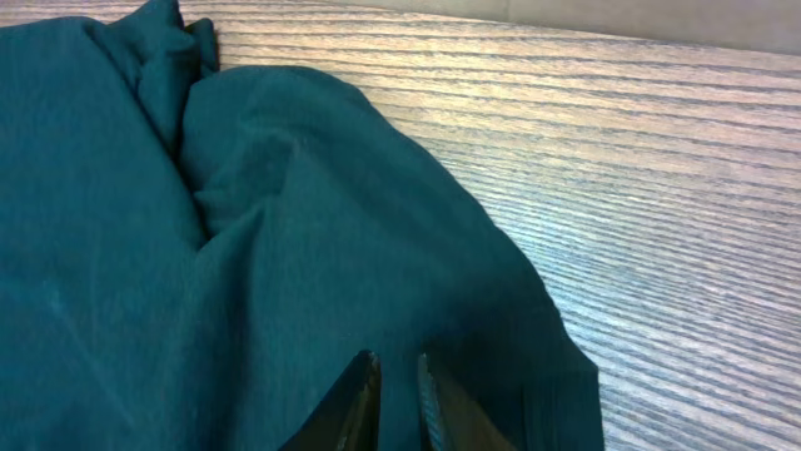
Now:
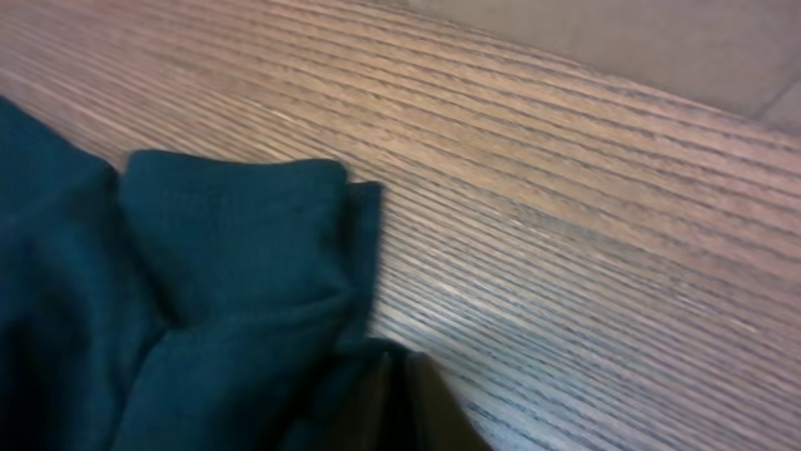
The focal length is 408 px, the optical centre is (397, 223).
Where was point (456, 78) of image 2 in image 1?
[297, 47]
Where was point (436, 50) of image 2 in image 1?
[281, 28]
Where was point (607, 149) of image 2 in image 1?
[402, 73]
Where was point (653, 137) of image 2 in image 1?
[433, 54]
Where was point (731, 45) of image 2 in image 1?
out of view
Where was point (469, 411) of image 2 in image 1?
on the gripper
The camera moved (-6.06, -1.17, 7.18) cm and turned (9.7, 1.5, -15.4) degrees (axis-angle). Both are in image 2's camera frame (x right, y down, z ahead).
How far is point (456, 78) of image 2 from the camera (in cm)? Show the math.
In image 1: (297, 47)
Lens distortion: small
Without the rotation = (297, 47) rotated by (-9.7, -1.5, 15.4) degrees = (331, 103)
Shift in x = 331 - 456 = -125 px
Pixels from centre = 331 - 397 = -66 px
Depth = (focal length * move right - pixels from centre * move ahead) / shift = (408 * (-6.06) - (-66) * 7.18) / (-125) = (-2472.48 - (-473.88)) / (-125) = -1998.6 / (-125) = 16.0 cm
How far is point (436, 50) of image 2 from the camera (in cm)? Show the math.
In image 1: (281, 28)
Lens distortion: small
Without the rotation = (281, 28) rotated by (-9.7, -1.5, 15.4) degrees = (322, 83)
Shift in x = 322 - 436 = -114 px
Pixels from centre = 322 - 397 = -75 px
Depth = (focal length * move right - pixels from centre * move ahead) / shift = (408 * (-6.06) - (-75) * 7.18) / (-114) = (-2472.48 - (-538.5)) / (-114) = -1933.98 / (-114) = 17.0 cm
